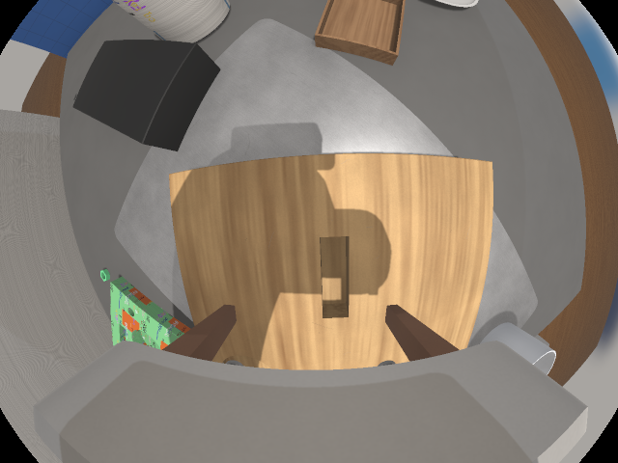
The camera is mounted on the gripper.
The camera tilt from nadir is 11°.
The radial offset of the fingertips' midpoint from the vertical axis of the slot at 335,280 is 16 mm.
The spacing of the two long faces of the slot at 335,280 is 16 mm.
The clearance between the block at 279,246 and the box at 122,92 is 30 mm.
